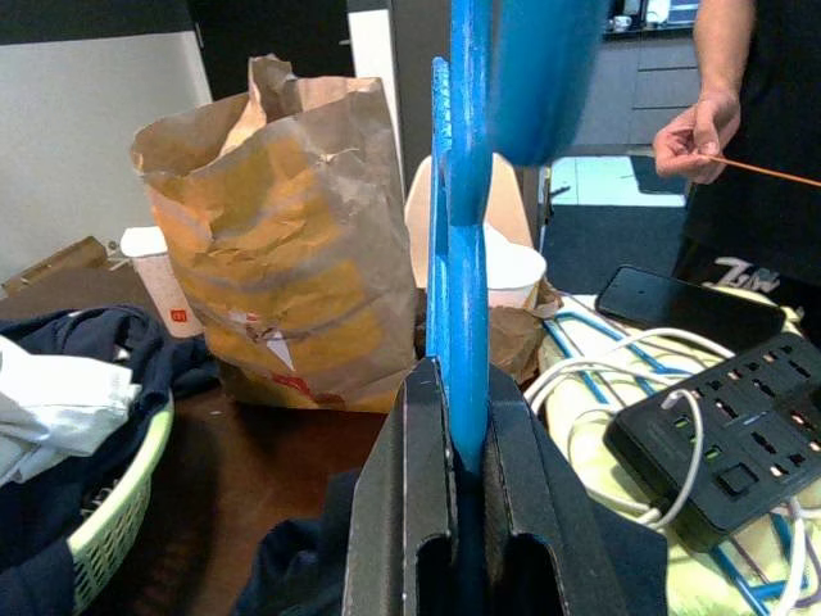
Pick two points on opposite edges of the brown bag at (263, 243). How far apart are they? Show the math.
Physical size ≈ 17.5 cm
Endpoints: (172, 259), (401, 221)
Size in pixels = √((401 − 172)² + (259 − 221)²) = 232 px
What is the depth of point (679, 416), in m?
0.326
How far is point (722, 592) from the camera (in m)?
0.288
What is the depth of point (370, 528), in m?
0.066
